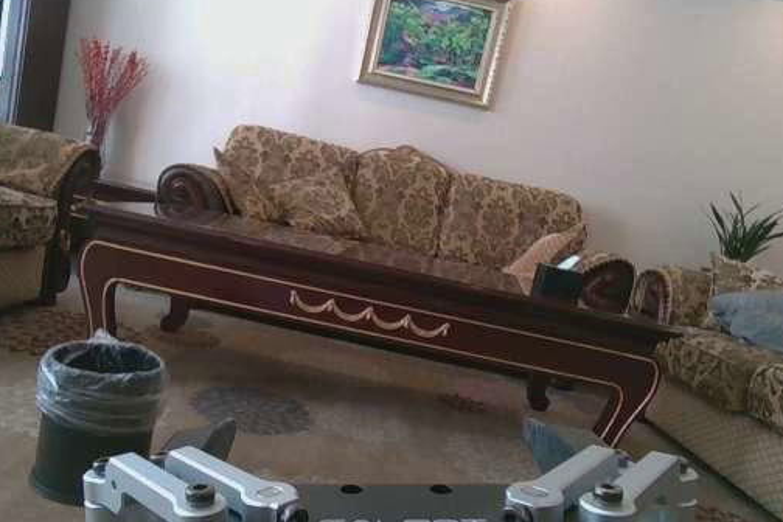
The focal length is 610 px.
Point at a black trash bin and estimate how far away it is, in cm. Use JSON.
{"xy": [101, 387], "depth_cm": 111.5}
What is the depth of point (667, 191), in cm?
365.9
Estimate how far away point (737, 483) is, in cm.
189.8
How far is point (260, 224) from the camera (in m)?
2.203
